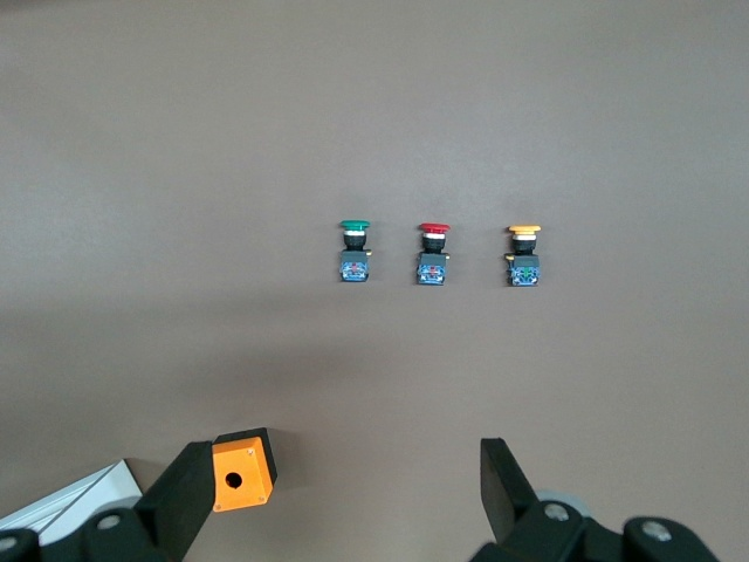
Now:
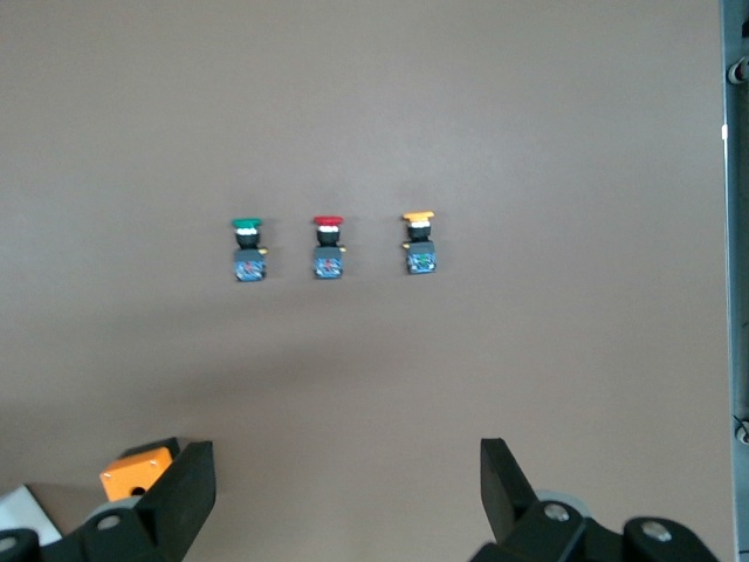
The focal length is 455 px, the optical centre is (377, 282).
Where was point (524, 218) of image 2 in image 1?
[629, 238]
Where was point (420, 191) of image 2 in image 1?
[527, 204]
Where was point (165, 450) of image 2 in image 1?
[258, 439]
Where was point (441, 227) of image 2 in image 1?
[546, 242]
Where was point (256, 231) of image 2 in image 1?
[364, 233]
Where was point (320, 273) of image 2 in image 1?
[423, 279]
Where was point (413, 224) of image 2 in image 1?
[519, 236]
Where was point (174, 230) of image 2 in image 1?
[285, 227]
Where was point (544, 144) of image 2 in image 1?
[656, 165]
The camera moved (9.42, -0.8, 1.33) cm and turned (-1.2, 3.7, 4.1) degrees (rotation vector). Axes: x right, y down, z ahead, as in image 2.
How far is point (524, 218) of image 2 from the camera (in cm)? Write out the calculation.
Match in image 1: (629, 238)
Lens distortion: small
With the camera's turn undone = (629, 238) rotated by (1.2, -3.7, -4.1) degrees = (589, 214)
Disparity in x = 589 - 524 = 65 px
Pixels from centre = 589 - 377 = 212 px
Depth = (focal length * move right - pixels from centre * move ahead) / disparity = (455 * 9.42 - 212 * 1.33) / 65 = (4286.1 - 281.96) / 65 = 4004.14 / 65 = 61.6 cm
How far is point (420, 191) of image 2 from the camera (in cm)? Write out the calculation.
Match in image 1: (527, 204)
Lens distortion: small
With the camera's turn undone = (527, 204) rotated by (1.2, -3.7, -4.1) degrees = (489, 186)
Disparity in x = 489 - 420 = 69 px
Pixels from centre = 489 - 377 = 112 px
Depth = (focal length * move right - pixels from centre * move ahead) / disparity = (455 * 9.42 - 112 * 1.33) / 69 = (4286.1 - 148.96) / 69 = 4137.14 / 69 = 60.0 cm
